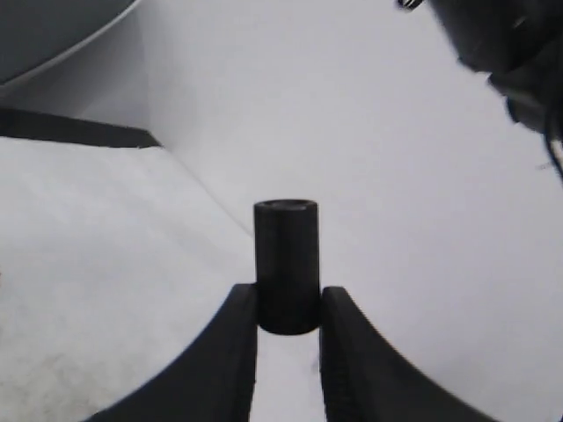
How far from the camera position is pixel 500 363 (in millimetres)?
657

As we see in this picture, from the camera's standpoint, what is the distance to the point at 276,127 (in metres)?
0.75

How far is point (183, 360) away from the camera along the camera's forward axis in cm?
7.8

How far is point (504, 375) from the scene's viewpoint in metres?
0.66

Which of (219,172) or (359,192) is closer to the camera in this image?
(359,192)

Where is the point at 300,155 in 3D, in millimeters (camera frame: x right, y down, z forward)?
(31, -63, 739)

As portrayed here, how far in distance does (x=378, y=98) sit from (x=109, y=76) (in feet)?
1.72

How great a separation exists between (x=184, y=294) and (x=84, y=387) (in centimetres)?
20.2

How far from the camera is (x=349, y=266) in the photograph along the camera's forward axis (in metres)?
0.73

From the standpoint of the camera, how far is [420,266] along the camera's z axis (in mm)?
687

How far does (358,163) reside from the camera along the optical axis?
0.70 meters

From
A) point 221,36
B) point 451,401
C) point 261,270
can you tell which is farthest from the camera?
point 221,36

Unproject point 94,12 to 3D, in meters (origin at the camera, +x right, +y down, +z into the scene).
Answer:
(-0.290, -0.278, 0.678)

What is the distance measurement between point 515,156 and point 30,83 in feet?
2.98

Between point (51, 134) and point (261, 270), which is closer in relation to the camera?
point (261, 270)

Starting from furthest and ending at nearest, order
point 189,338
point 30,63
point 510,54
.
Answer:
point 30,63 > point 189,338 > point 510,54

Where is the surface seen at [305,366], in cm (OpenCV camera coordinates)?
(3.4, 25.7, 64.4)

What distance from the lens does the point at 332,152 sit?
718 mm

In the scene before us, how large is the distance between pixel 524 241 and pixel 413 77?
0.932 feet

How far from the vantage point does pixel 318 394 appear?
2.004ft

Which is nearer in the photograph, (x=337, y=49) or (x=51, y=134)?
(x=51, y=134)

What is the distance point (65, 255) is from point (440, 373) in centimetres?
57.4

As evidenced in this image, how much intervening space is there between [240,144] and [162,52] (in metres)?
0.23
